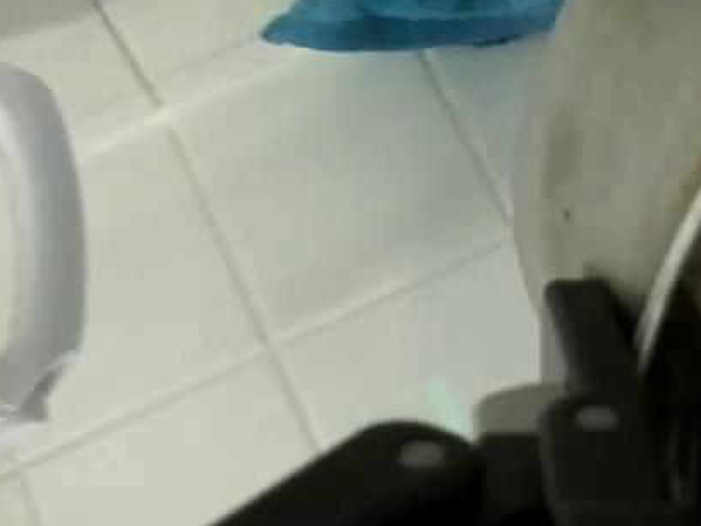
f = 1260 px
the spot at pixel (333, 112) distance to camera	20.8 in
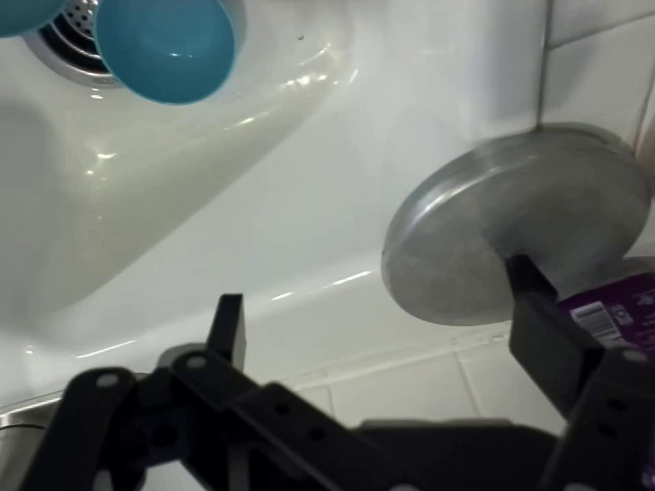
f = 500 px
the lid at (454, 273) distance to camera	12.1 in
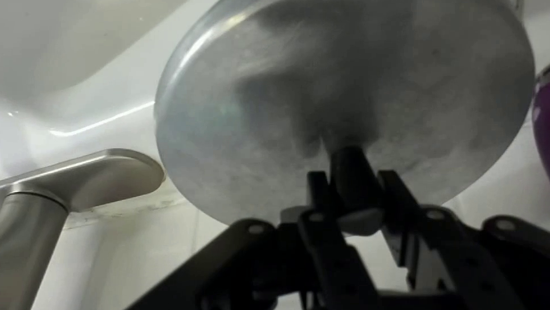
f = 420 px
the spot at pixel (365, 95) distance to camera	6.2 in
